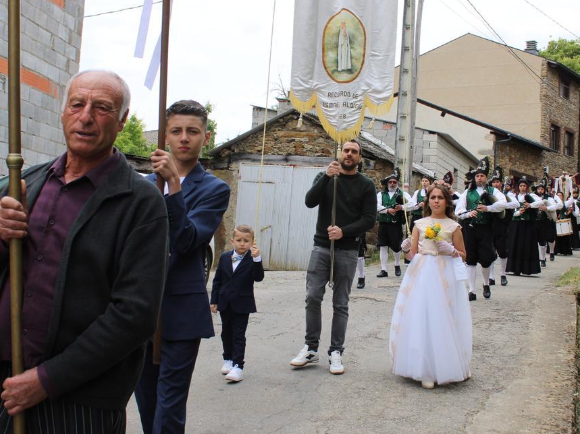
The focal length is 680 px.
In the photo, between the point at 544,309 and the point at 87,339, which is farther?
the point at 544,309

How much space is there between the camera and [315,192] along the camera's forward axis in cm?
640

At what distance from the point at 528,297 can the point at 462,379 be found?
5.23 meters

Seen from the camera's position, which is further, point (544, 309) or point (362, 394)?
point (544, 309)

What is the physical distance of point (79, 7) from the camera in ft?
38.9

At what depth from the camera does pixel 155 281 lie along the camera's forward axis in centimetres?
221

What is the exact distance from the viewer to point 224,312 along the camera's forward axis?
5.88 m

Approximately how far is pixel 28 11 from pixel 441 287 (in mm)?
7951

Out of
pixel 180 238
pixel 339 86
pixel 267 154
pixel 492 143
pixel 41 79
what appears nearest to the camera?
pixel 180 238

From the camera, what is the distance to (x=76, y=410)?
7.17ft

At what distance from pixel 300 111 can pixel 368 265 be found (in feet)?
24.0

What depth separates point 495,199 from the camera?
11.2m

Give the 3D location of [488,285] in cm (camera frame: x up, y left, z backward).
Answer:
(-107, -311, -1053)

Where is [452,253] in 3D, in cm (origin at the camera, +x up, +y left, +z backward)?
(-34, -150, -622)

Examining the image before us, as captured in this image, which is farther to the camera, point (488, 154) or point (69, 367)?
point (488, 154)

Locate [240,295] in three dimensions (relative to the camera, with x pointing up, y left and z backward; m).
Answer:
(-0.67, 0.42, -5.83)

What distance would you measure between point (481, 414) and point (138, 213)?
3.71 metres

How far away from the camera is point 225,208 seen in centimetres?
362

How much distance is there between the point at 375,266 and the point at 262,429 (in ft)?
36.0

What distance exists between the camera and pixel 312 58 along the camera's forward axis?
374 inches

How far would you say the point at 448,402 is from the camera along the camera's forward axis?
5.34 m

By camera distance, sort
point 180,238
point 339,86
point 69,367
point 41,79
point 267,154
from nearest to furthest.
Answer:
point 69,367 → point 180,238 → point 339,86 → point 41,79 → point 267,154

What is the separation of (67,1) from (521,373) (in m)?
9.35
